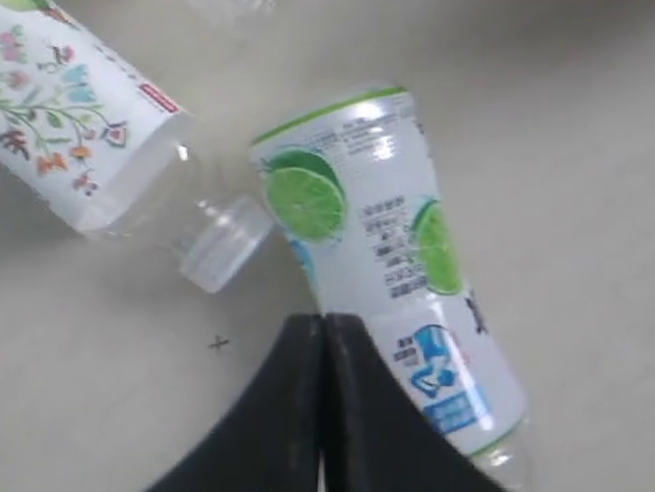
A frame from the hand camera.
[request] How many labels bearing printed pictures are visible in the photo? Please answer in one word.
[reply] Two
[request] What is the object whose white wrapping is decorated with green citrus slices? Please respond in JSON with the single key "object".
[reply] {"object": "bottle"}
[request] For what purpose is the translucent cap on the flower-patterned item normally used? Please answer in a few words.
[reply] Sealing the container
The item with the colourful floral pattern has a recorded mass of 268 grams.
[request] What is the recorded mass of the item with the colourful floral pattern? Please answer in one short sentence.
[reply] Its recorded mass is 268 grams.
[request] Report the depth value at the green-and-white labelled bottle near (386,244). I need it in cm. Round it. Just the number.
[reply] 24
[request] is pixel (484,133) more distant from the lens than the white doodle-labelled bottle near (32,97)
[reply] yes
